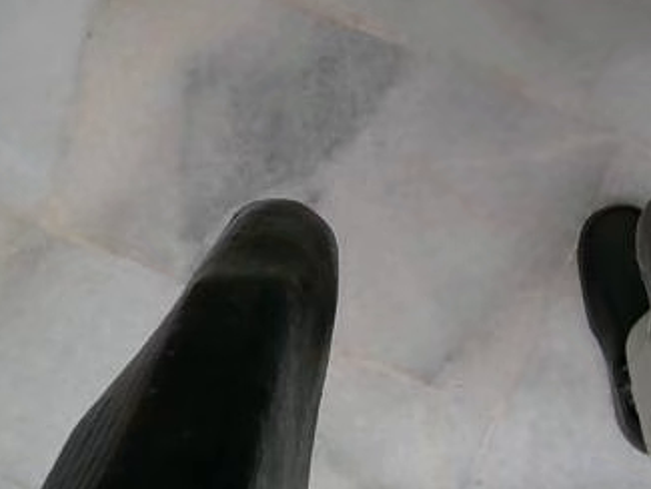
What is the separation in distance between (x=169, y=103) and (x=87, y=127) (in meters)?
0.077

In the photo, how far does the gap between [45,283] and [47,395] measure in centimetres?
9.8

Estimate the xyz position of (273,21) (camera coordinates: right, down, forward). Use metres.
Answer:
(-0.041, -0.180, 0.661)

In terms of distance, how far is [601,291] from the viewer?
22.80 inches

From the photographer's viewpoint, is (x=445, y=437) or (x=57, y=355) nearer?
(x=445, y=437)

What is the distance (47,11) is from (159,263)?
231 millimetres

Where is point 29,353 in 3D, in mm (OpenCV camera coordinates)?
(-253, 93, 756)

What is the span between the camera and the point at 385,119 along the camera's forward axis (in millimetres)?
643

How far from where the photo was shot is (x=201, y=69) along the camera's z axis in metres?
0.683

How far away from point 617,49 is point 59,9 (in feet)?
1.506

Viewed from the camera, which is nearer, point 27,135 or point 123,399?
point 123,399

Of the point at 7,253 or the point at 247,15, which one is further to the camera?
the point at 7,253

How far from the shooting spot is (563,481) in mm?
649

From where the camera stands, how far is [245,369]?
0.224 ft

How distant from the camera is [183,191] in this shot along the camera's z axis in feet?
2.298

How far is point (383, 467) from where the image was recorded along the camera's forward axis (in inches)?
26.88

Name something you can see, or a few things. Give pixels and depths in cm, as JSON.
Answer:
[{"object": "floor", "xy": [393, 19], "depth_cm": 63.6}]

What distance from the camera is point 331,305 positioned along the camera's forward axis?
9.7 centimetres
